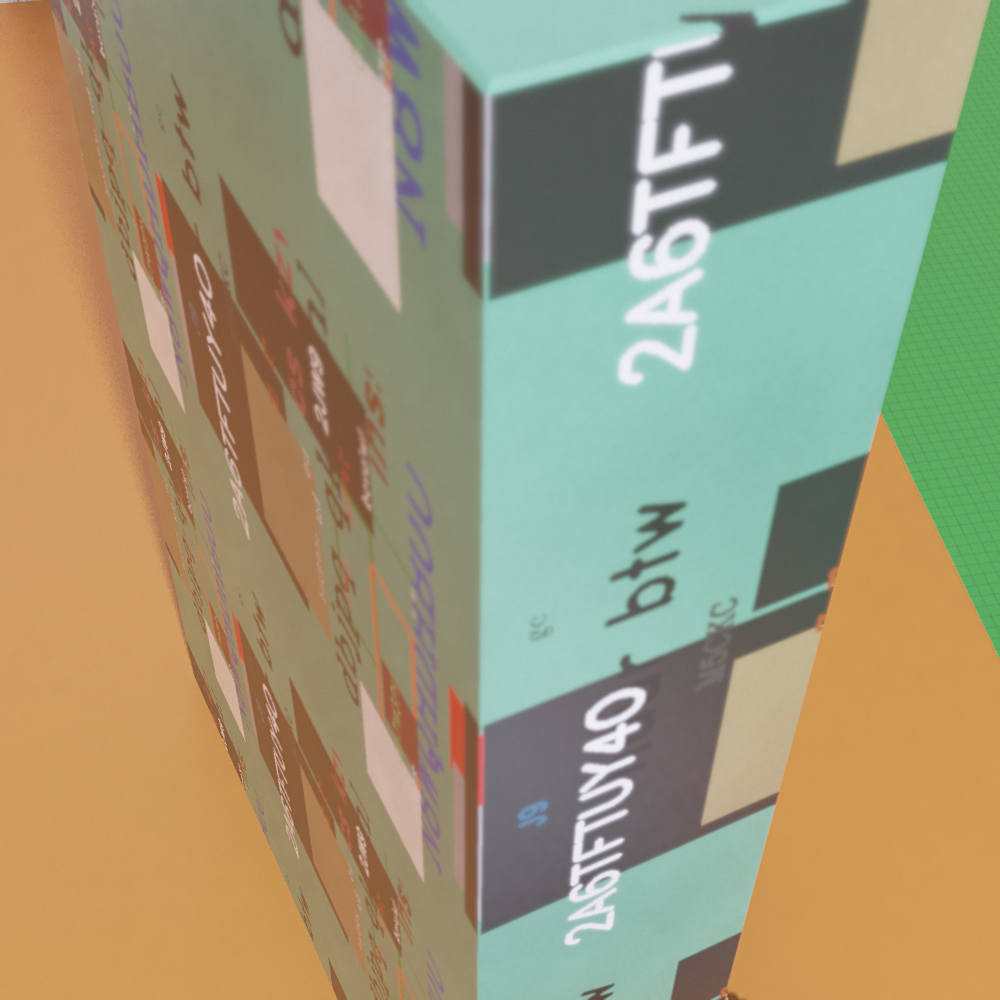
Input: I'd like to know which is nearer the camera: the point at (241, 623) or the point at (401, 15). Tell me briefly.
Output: It's the point at (401, 15).
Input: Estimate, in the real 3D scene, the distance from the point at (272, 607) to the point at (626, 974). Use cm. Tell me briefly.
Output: Somewhere around 9.2 cm.
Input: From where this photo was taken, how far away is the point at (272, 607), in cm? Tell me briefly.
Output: Estimated at 29.3 cm.
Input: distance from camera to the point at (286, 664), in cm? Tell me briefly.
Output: That's 29.9 cm.
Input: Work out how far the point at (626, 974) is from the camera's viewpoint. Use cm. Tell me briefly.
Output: It's about 25.6 cm away.
